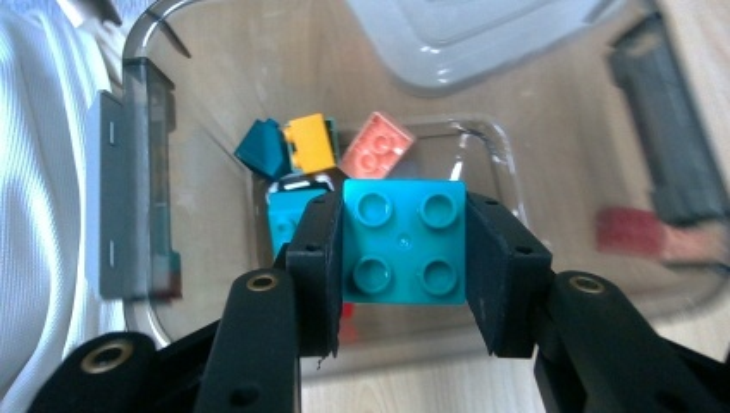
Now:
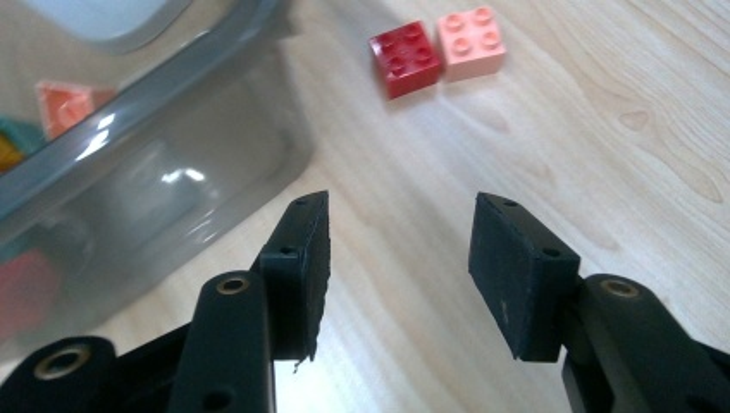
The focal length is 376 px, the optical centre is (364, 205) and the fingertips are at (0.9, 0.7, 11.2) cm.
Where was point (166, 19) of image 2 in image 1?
[474, 80]
